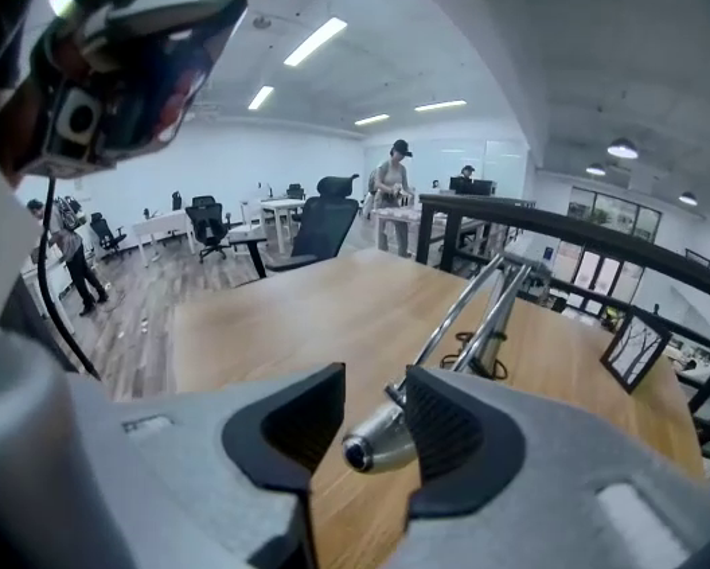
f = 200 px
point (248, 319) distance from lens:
0.48 m
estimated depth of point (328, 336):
0.43 m
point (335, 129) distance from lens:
4.78 m
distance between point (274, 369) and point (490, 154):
5.30 m
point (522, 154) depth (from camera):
2.92 m
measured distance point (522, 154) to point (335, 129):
4.82 m
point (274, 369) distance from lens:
0.35 m
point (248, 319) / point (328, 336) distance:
0.21 m
